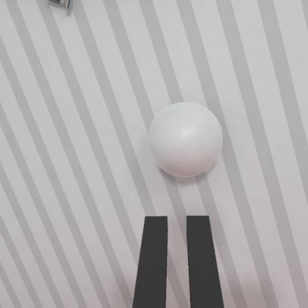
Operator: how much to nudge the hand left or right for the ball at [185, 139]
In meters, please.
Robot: right 0.006 m
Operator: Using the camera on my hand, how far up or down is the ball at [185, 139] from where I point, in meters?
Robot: up 0.012 m
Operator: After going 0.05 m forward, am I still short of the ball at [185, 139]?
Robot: yes
